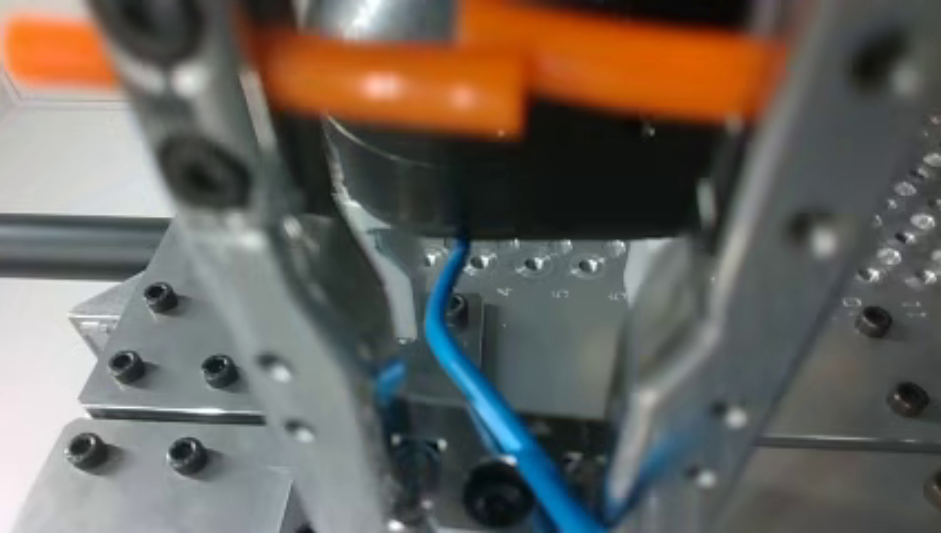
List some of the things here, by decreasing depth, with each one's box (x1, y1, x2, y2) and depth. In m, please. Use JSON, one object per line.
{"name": "silver metal plate", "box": [382, 231, 628, 420], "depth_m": 0.233}
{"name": "black screw", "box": [144, 282, 180, 313], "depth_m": 0.231}
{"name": "black screw", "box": [446, 293, 468, 329], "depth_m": 0.225}
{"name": "black screw", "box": [854, 306, 892, 338], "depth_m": 0.223}
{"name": "silver metal plate", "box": [80, 229, 486, 424], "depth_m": 0.223}
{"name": "black screw", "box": [202, 355, 240, 389], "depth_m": 0.216}
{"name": "black screw", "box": [109, 351, 146, 384], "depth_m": 0.215}
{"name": "black screw", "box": [886, 382, 930, 418], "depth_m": 0.204}
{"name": "black screw", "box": [64, 433, 109, 471], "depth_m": 0.195}
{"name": "black screw", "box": [166, 438, 209, 475], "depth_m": 0.194}
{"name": "silver metal plate", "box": [13, 420, 304, 533], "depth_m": 0.190}
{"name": "silver metal plate", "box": [715, 449, 941, 533], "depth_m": 0.188}

